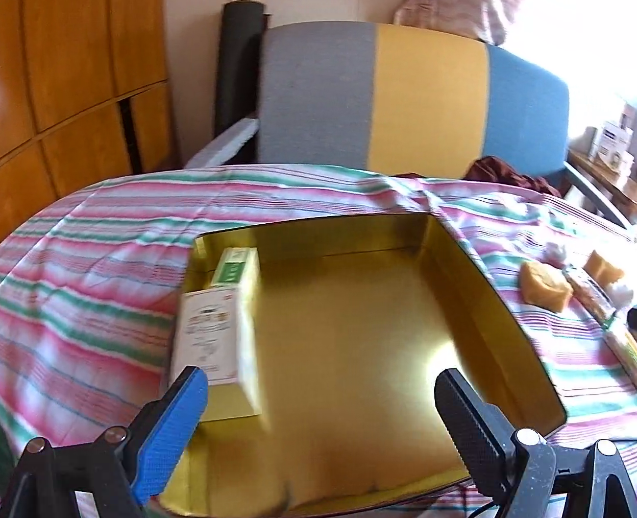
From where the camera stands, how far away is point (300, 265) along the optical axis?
35.9 centimetres

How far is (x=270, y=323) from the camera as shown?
0.294 metres

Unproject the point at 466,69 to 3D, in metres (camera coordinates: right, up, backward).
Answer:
(0.478, 0.632, -0.809)

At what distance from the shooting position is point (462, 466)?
179 millimetres

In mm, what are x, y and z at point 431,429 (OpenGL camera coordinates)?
(88, -131, -207)

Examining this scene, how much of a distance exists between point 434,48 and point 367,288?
0.922 m

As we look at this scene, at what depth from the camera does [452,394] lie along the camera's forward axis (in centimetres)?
8.8

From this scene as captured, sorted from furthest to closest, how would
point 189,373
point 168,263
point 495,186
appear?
point 495,186 → point 168,263 → point 189,373

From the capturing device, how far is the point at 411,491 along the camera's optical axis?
0.163 metres

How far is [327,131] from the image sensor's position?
96.8 centimetres

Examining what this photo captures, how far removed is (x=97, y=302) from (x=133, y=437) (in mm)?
329

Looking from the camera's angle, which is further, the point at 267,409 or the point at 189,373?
the point at 267,409

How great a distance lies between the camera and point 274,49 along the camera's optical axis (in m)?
0.881

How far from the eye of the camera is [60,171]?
0.665 m

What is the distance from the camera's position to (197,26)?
999mm

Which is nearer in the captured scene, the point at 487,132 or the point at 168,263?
the point at 168,263

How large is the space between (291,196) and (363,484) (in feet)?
1.352

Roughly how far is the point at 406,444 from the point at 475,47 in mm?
1130

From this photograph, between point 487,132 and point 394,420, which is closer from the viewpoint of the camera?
point 394,420

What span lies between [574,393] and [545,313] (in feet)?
0.352

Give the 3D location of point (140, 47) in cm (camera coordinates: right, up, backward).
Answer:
(-68.9, 84.2, -87.2)

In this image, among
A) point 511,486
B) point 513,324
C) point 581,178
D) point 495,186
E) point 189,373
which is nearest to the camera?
point 511,486

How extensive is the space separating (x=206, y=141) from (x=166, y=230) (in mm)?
1067
